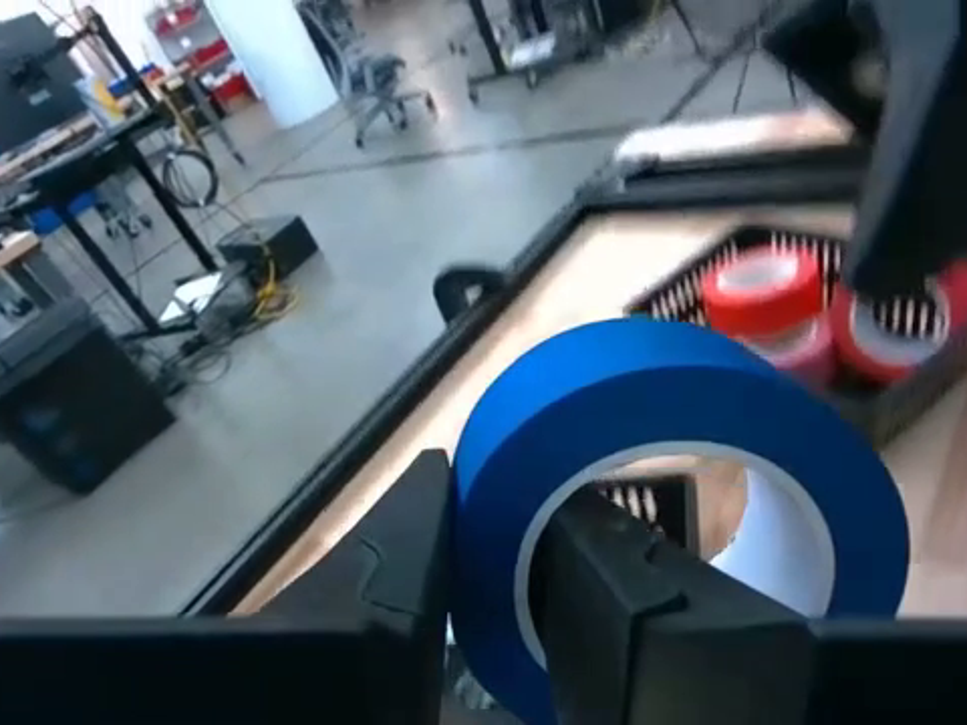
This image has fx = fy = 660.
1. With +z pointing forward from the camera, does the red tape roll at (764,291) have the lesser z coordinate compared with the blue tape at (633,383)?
No
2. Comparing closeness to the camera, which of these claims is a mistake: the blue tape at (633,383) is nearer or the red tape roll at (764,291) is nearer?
The red tape roll is nearer
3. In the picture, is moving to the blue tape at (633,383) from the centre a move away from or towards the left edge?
Away from
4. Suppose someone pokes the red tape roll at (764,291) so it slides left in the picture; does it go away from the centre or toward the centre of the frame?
Toward the centre
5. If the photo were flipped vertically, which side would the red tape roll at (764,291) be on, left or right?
Right
